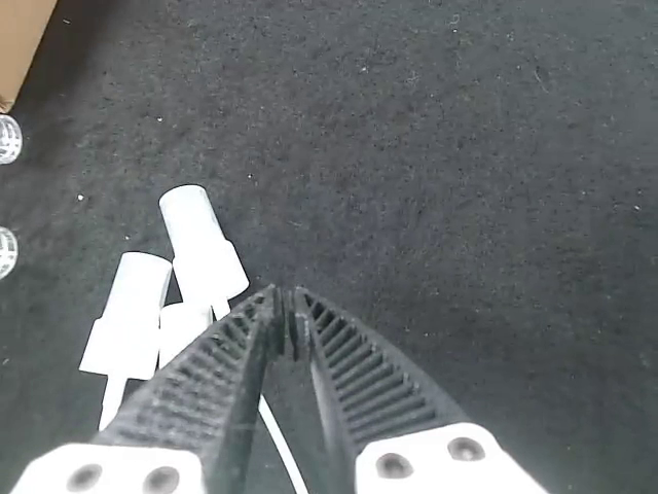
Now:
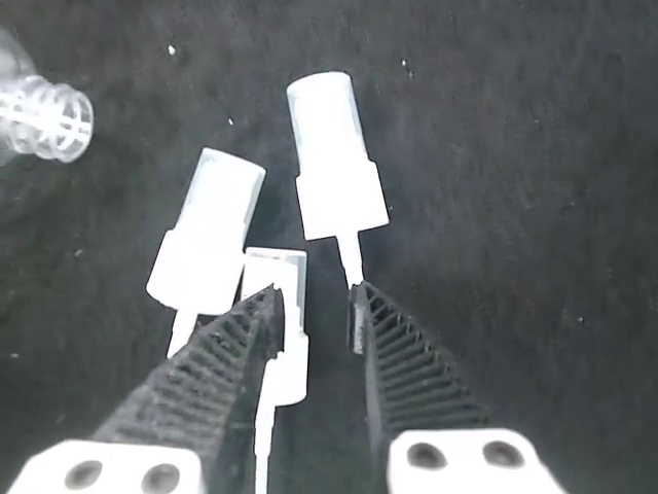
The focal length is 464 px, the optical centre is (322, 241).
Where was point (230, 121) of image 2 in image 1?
[127, 238]
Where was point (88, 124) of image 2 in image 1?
[14, 252]
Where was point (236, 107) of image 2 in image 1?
[131, 227]
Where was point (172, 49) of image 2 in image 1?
[80, 197]
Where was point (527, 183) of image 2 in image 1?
[355, 239]
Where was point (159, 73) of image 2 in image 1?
[72, 214]
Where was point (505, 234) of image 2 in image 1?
[347, 279]
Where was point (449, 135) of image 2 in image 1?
[291, 217]
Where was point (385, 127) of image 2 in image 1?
[243, 220]
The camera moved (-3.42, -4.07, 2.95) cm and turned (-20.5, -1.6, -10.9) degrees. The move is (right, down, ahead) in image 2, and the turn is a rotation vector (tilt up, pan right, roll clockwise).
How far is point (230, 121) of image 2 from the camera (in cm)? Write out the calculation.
Match in image 1: (127, 238)
Lens distortion: small
With the camera's turn undone = (127, 238) rotated by (20.5, 1.6, 10.9) degrees = (147, 26)
Shift in y = 26 - 121 = -95 px
Pixels from centre = 26 - 241 = -215 px
Depth = (focal length * move down - pixels from centre * move ahead) / shift = (464 * (-4.07) - (-215) * 2.95) / (-95) = (-1888.48 - (-634.25)) / (-95) = -1254.23 / (-95) = 13.2 cm
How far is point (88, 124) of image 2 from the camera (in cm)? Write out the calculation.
Match in image 1: (14, 252)
Lens distortion: small
With the camera's turn undone = (14, 252) rotated by (20.5, 1.6, 10.9) degrees = (28, 19)
Shift in y = 19 - 124 = -105 px
Pixels from centre = 19 - 241 = -222 px
Depth = (focal length * move down - pixels from centre * move ahead) / shift = (464 * (-4.07) - (-222) * 2.95) / (-105) = (-1888.48 - (-654.9)) / (-105) = -1233.58 / (-105) = 11.7 cm
